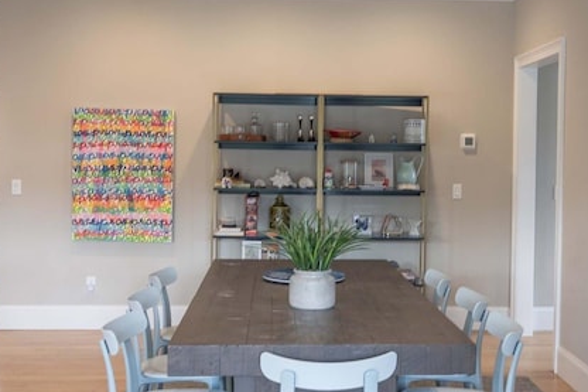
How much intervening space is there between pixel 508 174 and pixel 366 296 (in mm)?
2937

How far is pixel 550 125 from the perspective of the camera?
5.58 m

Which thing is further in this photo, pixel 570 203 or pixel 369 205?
pixel 369 205

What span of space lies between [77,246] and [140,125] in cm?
107

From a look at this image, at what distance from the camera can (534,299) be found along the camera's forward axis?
5.69 metres

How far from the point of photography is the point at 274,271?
147 inches

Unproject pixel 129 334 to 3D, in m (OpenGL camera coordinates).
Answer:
(-0.60, -0.51, -2.71)

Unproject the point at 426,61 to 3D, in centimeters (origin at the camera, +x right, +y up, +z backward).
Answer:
(104, 105, -558)

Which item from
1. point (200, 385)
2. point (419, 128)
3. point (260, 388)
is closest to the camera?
point (260, 388)

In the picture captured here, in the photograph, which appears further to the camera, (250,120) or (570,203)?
(250,120)

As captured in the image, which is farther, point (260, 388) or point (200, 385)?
point (200, 385)

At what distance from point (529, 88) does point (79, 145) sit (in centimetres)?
346

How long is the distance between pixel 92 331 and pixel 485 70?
12.0 ft

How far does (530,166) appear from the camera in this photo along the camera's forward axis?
5.47 metres

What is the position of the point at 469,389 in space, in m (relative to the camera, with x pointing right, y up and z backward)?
(0.70, -0.77, -2.80)

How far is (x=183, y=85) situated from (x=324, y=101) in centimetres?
112

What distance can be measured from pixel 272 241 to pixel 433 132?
4.99ft

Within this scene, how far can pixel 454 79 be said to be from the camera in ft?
18.3

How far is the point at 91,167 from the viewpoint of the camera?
18.4 feet

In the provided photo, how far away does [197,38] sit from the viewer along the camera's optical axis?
5600 millimetres

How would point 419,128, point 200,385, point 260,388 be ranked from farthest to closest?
1. point 419,128
2. point 200,385
3. point 260,388

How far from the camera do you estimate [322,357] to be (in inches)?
89.4

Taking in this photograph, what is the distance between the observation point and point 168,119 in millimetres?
5571
